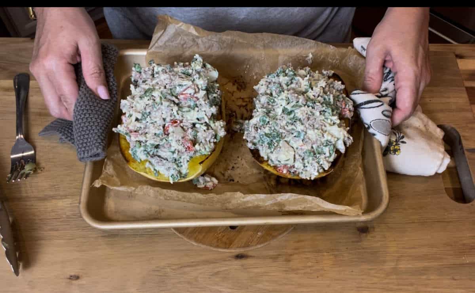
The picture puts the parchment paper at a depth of 86.6cm.
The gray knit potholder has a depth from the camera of 75.0cm.
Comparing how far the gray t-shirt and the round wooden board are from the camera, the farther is the gray t-shirt.
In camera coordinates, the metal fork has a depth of 81.7cm.
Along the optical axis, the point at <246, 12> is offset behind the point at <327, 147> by 14.2cm.
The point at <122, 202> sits 77.2cm from the camera.
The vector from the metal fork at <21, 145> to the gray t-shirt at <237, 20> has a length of 39.7cm.
